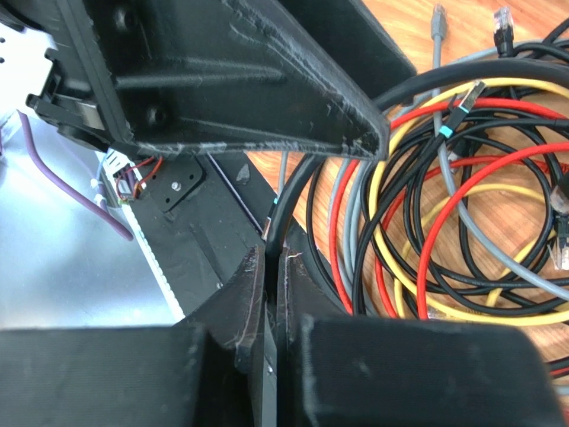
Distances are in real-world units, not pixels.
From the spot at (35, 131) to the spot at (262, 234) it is 46 centimetres.
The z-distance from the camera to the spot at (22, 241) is 55 centimetres.
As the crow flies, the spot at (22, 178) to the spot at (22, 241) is 11 centimetres.
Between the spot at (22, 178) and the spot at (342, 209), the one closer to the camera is the spot at (342, 209).
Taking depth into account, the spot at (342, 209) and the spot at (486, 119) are 14 centimetres apart.
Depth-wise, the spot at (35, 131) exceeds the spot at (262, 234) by 21 centimetres.
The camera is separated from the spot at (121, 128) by 12 centimetres.
